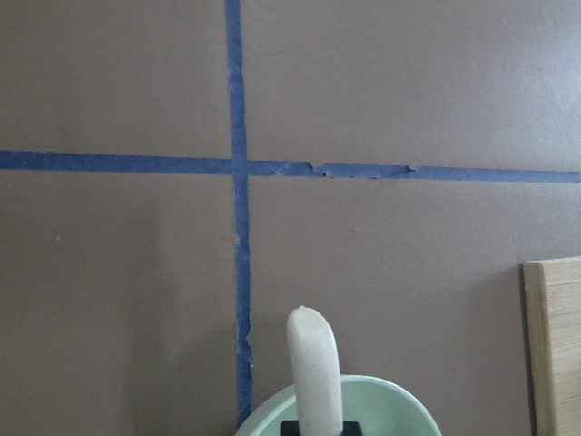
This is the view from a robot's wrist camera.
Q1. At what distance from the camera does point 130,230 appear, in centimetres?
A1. 23

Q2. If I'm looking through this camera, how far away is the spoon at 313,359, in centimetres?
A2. 16

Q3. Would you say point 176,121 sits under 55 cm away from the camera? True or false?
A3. true

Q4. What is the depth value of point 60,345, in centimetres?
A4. 22

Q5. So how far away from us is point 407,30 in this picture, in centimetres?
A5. 32

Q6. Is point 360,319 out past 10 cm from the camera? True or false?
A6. true

